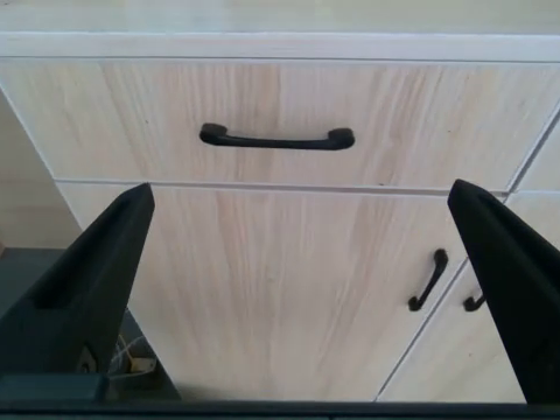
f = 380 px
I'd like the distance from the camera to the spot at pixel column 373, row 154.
About 36.6 centimeters from the camera.
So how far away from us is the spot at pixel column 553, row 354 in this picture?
I'd estimate 7.7 centimeters.
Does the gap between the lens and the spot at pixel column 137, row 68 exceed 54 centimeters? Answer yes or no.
No
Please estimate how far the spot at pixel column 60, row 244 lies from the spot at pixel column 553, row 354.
Estimated: 160.8 centimeters.
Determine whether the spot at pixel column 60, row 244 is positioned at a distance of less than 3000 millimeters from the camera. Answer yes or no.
Yes
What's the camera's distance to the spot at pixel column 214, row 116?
About 32.7 centimeters from the camera.
